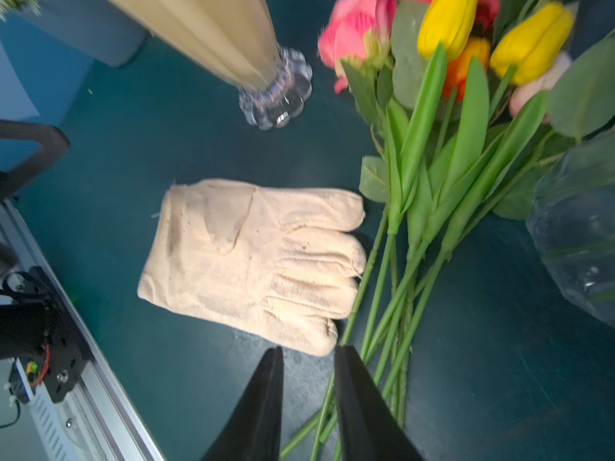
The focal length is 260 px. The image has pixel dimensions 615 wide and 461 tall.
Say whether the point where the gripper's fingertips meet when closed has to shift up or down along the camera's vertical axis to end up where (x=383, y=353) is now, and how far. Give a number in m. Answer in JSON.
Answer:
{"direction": "down", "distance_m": 0.041}

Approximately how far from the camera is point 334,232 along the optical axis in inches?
9.51

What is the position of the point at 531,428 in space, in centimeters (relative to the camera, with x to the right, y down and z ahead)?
(14.7, 12.1, 17.8)

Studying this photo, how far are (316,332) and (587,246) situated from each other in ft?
0.600

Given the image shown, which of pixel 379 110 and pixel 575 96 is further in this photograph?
pixel 379 110

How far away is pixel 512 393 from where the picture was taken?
184 mm

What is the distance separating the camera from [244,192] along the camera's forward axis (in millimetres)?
282

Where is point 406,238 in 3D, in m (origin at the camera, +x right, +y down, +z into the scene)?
(0.085, 0.006, 0.224)

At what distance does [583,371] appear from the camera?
0.174 meters

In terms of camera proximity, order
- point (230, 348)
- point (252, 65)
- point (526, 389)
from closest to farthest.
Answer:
point (526, 389) < point (252, 65) < point (230, 348)

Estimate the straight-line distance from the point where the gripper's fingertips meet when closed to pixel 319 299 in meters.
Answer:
0.137

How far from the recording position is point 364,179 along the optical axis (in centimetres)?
23.9

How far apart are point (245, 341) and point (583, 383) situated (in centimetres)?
25.5

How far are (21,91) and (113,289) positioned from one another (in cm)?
39.5

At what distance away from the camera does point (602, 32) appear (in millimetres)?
198

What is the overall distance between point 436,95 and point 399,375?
0.196m

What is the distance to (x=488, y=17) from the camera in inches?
7.84

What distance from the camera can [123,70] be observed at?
43.2 centimetres

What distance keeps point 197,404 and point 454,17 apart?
0.381 meters

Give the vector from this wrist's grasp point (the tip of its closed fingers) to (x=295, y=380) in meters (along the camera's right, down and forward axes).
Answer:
(-0.010, 0.078, 0.140)

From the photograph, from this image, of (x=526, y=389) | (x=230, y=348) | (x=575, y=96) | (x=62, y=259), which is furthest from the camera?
(x=62, y=259)

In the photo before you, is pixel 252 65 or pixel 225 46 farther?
pixel 252 65

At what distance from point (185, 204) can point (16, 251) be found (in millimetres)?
398

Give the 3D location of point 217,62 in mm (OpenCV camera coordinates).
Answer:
(-73, -129, 204)

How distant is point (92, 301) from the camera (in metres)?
0.352

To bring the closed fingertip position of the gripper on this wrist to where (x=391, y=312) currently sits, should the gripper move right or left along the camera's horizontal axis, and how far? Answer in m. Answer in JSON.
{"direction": "right", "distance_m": 0.064}
